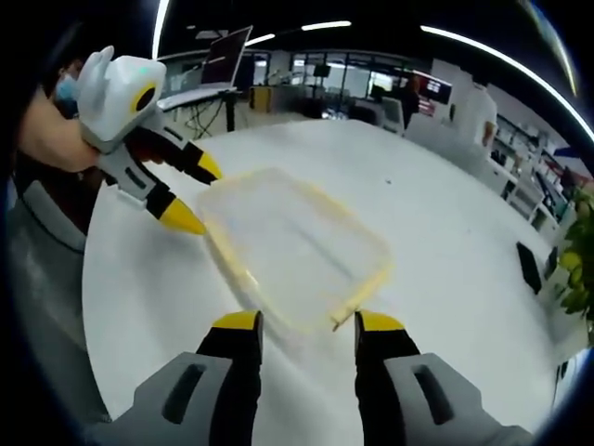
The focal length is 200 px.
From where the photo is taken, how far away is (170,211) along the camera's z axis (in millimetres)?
141

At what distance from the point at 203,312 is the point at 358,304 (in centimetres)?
15.2

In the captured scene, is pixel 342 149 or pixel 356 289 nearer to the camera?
pixel 356 289

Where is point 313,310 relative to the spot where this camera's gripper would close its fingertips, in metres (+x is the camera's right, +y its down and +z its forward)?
(-0.004, 0.025, 0.046)

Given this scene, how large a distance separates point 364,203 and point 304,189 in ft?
0.338

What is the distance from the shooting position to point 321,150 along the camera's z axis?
48.5 cm

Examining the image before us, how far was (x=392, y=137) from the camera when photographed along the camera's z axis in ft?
2.572

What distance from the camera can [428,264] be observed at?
0.230 metres

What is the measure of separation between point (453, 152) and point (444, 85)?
262.9 cm

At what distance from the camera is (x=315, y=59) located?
11.601ft

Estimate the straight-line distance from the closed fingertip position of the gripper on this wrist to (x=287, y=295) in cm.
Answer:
6.4

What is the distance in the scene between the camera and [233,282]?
18.6 centimetres

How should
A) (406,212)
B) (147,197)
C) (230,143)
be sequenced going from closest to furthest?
(147,197) < (406,212) < (230,143)

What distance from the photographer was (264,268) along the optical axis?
204 millimetres

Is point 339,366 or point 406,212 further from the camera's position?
point 406,212

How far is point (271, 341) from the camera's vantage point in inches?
5.80

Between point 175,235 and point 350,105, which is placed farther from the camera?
point 350,105

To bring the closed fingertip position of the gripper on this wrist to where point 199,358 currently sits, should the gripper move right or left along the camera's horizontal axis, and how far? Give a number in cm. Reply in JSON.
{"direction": "left", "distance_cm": 5.0}

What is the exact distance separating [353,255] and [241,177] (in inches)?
9.47

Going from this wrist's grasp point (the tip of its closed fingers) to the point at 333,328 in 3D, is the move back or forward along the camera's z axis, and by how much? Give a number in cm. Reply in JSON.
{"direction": "forward", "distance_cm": 3.5}

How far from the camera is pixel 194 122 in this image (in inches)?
30.26

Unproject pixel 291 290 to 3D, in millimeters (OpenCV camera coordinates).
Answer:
(-13, 64, 189)

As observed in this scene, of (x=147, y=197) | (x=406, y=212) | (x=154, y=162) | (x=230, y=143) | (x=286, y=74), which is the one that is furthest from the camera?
(x=286, y=74)

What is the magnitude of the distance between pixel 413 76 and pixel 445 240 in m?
3.411

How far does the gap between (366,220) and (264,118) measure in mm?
4340

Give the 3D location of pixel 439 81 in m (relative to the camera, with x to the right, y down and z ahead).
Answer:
(2.105, -2.272, 1.907)

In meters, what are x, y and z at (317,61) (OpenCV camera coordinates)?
(0.301, -3.992, 3.561)
